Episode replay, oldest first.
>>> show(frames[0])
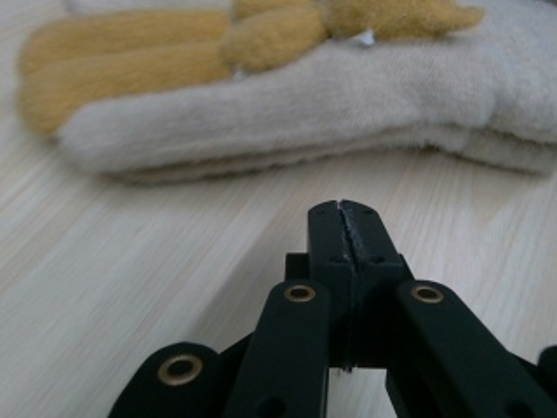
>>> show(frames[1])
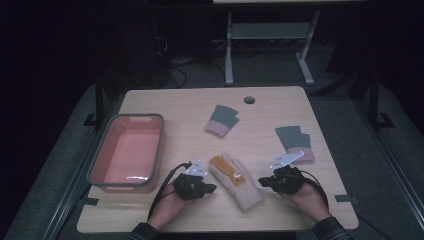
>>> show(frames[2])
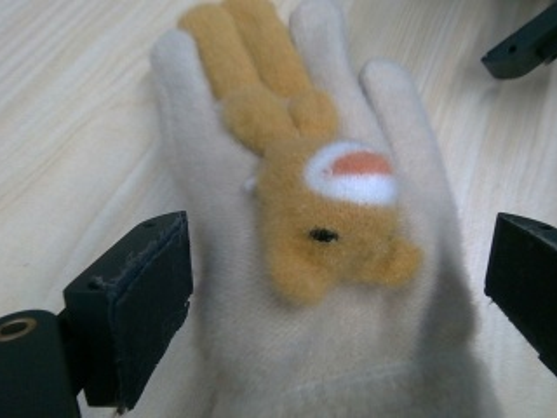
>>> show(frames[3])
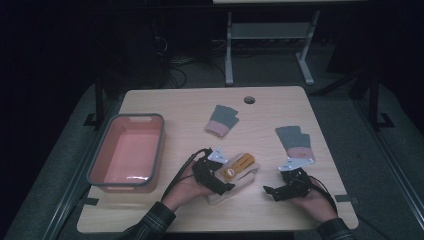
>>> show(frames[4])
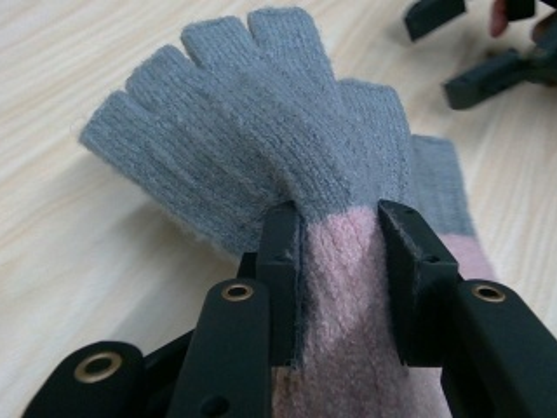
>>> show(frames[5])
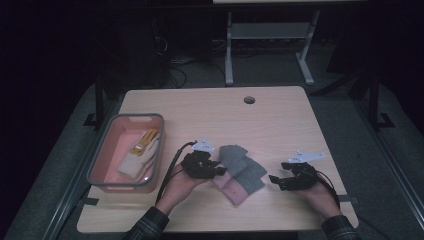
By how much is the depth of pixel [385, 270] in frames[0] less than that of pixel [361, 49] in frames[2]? 10.6 cm.
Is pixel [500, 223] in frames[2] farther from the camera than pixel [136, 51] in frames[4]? No.
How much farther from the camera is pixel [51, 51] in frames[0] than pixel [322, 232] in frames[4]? 4.8 cm.
